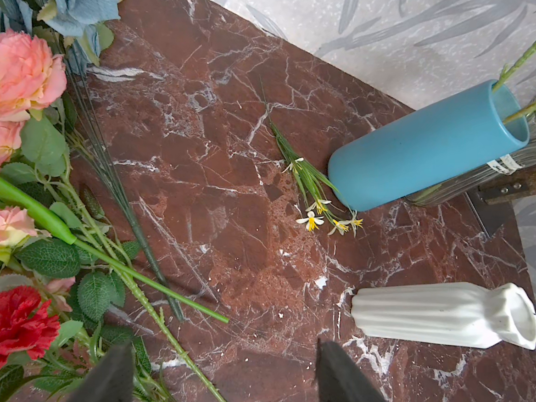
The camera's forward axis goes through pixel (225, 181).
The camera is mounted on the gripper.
In m, what are the coordinates of the red carnation in a camera-aligned frame (x right, y down, z forward) whose origin is the gripper's fingertip point?
Answer:
(-0.136, 0.036, 0.095)
vector from the fingertips to the blue vase, camera axes (x right, y down, z forward), in m?
Answer:
(0.229, -0.088, 0.258)
